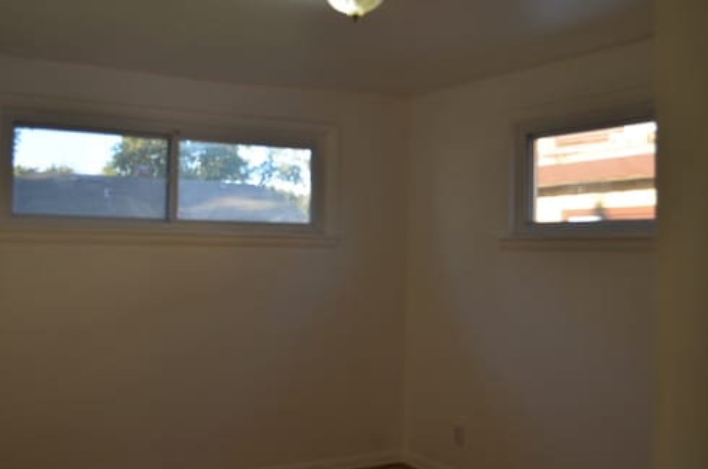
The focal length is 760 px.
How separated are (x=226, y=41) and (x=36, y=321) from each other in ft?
5.88

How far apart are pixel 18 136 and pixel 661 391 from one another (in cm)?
417

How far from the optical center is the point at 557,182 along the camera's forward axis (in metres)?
4.16

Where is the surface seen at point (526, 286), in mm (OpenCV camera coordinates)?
(948, 285, 4218)

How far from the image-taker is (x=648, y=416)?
139 inches

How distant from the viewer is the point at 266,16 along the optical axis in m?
3.32

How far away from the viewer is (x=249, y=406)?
183 inches

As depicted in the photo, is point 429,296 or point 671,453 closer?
point 671,453

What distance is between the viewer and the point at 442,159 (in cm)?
486

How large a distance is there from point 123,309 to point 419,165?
2.10 m

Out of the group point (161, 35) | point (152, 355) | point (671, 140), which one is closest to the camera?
point (671, 140)

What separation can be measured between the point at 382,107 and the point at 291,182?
80 centimetres

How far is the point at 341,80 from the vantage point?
182 inches

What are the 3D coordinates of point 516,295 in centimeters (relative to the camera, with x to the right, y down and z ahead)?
(91, 34, 429)

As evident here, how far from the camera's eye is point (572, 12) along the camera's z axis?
125 inches

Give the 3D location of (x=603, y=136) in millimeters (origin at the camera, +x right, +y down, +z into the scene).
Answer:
(1266, -500, 3887)

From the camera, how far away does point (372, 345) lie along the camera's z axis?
5.04 m

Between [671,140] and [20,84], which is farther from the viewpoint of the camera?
[20,84]

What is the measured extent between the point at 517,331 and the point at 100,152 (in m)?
2.56

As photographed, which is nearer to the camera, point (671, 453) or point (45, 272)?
point (671, 453)

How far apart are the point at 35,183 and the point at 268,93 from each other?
1.47m

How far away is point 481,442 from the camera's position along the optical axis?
446 cm

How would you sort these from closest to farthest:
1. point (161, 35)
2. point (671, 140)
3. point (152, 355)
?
point (671, 140) → point (161, 35) → point (152, 355)
